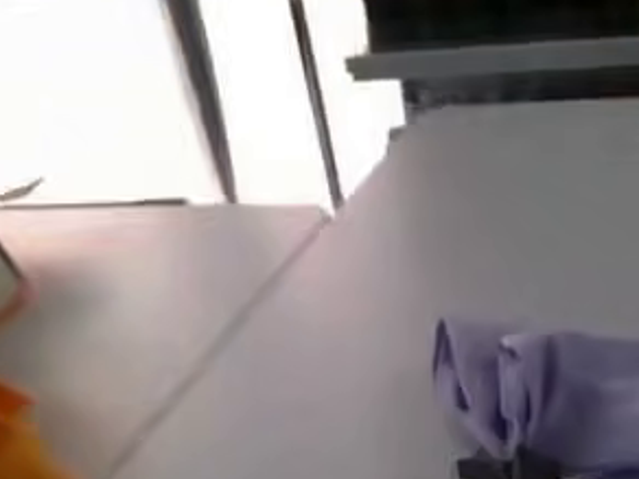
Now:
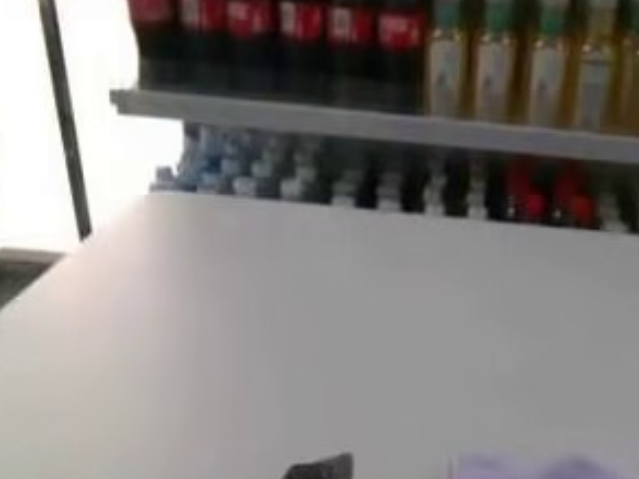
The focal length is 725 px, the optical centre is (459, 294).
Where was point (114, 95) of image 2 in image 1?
[349, 62]
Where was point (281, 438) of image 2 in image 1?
[636, 283]
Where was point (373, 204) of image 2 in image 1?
hidden
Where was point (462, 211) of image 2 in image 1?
out of view
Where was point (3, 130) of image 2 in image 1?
[243, 127]
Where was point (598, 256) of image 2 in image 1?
out of view
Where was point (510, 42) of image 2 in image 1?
out of view
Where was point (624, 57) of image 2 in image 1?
out of view
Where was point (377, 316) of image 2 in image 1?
out of view
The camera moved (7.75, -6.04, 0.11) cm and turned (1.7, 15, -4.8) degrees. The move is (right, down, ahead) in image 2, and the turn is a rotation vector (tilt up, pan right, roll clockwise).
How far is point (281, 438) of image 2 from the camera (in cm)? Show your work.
In image 1: (636, 283)
Lens distortion: small
With the camera's turn undone = (636, 283) rotated by (-1.7, -15, 4.8) degrees = (442, 311)
Shift in x = 442 - 281 = 161 px
Pixels from centre = 442 - 459 = -17 px
Depth = (focal length · move right - pixels from centre · move ahead) / shift = (725 · 7.75 - (-17) · 0.11) / 161 = (5618.75 - (-1.87)) / 161 = 5620.62 / 161 = 34.9 cm
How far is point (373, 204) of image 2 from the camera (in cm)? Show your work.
In image 1: hidden, so can't triangulate
Depth by eye ≈ 120.4 cm
